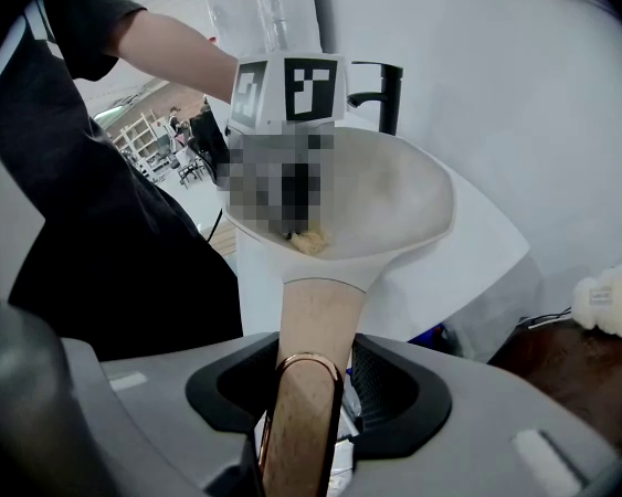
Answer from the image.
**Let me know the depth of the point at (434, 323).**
12.0 cm

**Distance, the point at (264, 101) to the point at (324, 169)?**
11.9 cm

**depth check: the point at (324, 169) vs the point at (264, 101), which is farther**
The point at (324, 169)

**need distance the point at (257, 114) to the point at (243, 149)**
4.3 cm

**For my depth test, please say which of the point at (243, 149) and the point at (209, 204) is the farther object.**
The point at (209, 204)

